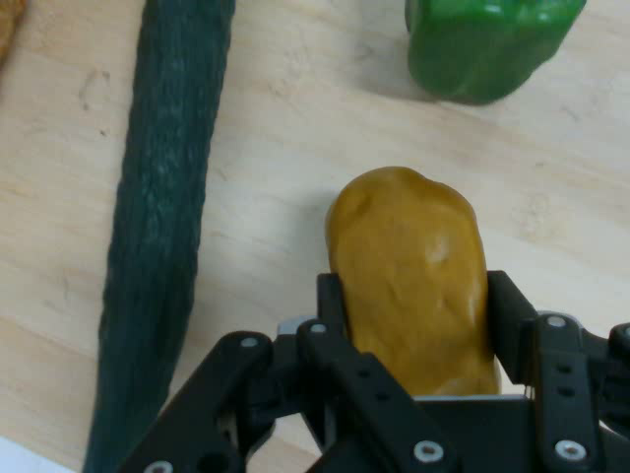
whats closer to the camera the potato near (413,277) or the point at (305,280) the potato near (413,277)
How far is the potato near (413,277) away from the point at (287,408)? roughly 5.7 centimetres
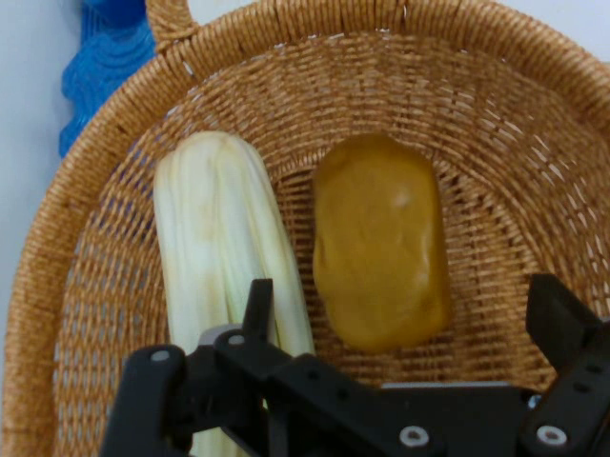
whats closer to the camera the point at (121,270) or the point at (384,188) the point at (384,188)
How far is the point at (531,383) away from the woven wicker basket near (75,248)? roughly 21.1 centimetres
